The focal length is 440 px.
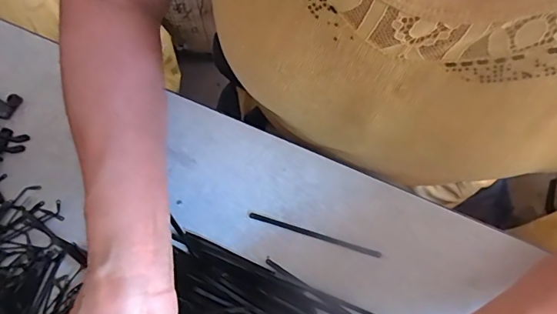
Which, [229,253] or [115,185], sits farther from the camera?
[229,253]

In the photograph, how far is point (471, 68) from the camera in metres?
0.222

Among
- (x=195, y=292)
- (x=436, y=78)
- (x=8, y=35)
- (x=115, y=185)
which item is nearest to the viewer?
(x=436, y=78)

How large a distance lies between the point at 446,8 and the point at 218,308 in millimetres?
235

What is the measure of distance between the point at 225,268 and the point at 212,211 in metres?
0.043

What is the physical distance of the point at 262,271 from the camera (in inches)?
12.70

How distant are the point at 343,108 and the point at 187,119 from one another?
0.452ft

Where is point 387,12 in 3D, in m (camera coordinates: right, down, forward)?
(0.051, -0.068, 0.210)

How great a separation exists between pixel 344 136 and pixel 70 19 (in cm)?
20.1

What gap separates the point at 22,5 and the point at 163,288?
648 millimetres

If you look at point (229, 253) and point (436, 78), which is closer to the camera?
point (436, 78)

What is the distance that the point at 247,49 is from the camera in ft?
0.879

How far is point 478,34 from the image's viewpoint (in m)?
0.205

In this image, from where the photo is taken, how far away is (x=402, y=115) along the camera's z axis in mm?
258

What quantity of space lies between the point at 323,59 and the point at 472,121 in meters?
0.088

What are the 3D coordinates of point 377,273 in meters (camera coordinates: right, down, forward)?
(0.072, 0.085, 0.324)

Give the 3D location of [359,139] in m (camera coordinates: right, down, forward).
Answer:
(0.054, -0.011, 0.295)

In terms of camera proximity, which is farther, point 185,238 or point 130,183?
point 185,238

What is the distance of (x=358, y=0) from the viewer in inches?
8.34

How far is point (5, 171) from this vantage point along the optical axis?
13.63 inches

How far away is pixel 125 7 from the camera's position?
29.3 cm

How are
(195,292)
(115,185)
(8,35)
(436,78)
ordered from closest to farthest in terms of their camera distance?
(436,78), (115,185), (195,292), (8,35)

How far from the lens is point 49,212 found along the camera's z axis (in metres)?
0.339
